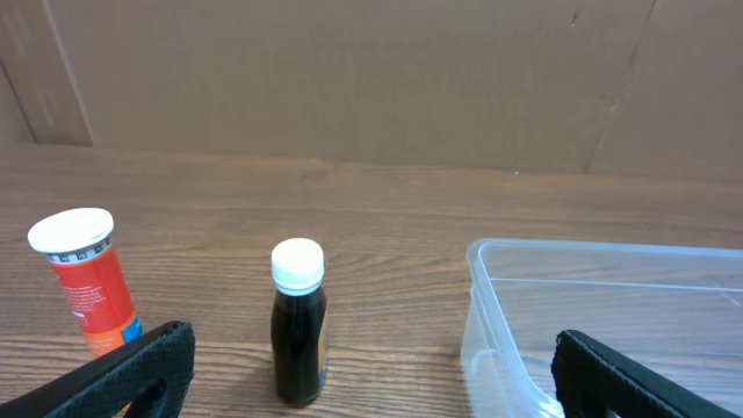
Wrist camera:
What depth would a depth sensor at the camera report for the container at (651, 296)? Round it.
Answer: About 0.28 meters from the camera.
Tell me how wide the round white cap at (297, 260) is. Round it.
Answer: roughly 0.03 meters
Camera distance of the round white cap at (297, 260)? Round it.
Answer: The round white cap at (297, 260) sits about 0.21 meters away.
